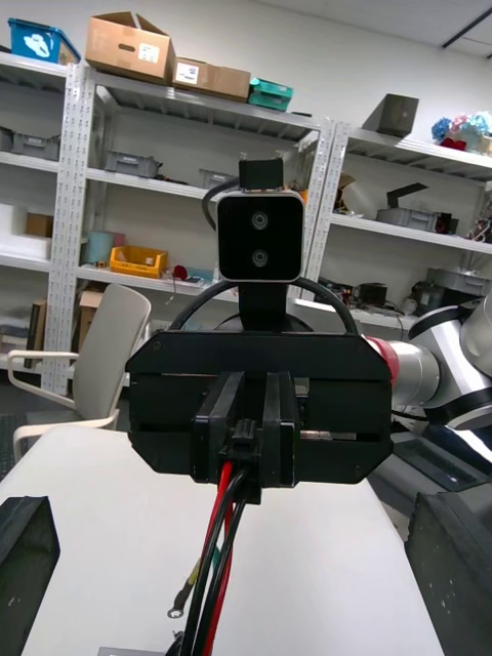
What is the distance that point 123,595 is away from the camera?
527 millimetres

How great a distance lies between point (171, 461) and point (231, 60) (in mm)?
2907

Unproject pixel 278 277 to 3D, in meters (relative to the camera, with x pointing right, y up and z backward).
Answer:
(0.018, 0.025, -0.203)

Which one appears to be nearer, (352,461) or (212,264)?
(352,461)

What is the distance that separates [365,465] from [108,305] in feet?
4.11

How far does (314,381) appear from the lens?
0.596 ft

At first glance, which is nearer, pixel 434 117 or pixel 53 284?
pixel 53 284

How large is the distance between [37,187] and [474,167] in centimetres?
272.2

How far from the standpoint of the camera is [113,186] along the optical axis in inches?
102.03

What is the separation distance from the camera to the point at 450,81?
262.6cm

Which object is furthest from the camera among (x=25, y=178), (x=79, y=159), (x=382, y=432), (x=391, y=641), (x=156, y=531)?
(x=25, y=178)

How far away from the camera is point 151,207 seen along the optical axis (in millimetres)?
2642

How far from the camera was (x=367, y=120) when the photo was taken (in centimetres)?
239.7

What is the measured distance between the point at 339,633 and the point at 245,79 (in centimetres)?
226.8

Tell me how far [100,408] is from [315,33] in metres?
2.65

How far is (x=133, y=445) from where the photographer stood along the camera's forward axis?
0.592ft

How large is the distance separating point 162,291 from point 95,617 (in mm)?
2177

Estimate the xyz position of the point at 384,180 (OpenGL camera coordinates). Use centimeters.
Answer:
(95.4, 97.9, -268.5)

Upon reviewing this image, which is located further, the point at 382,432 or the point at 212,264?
the point at 212,264

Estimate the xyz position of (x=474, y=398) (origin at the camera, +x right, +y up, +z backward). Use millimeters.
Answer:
(190, -59, -328)

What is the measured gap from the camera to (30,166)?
2.16 m

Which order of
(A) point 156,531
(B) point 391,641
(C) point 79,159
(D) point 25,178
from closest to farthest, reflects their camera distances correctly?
1. (B) point 391,641
2. (A) point 156,531
3. (C) point 79,159
4. (D) point 25,178

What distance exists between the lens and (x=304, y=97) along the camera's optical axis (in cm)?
258.1
